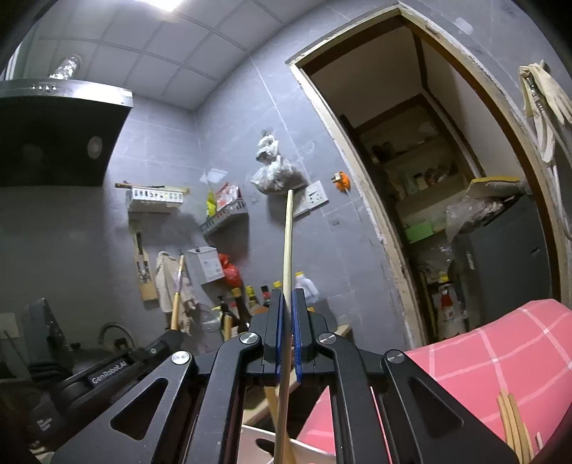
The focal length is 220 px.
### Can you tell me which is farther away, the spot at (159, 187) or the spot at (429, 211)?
spot at (429, 211)

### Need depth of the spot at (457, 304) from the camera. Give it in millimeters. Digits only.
1188

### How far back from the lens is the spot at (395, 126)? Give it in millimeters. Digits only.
1720

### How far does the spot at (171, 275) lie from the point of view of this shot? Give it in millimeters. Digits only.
812

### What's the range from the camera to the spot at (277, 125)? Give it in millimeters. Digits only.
913

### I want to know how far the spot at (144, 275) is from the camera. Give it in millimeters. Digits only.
735

